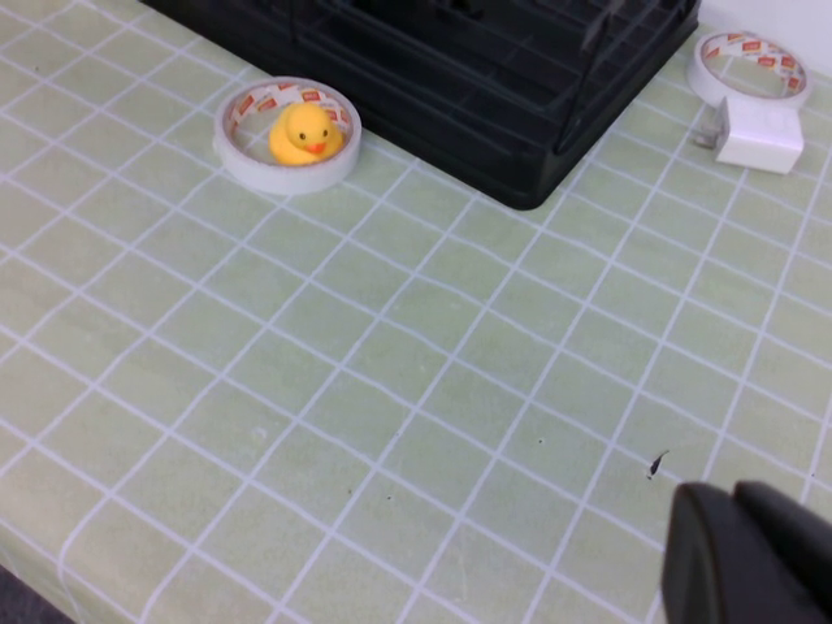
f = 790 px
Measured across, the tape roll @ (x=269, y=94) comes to 9.2 centimetres.
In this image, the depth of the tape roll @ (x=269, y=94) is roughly 53.8 centimetres.
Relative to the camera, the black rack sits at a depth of 53.3 centimetres.
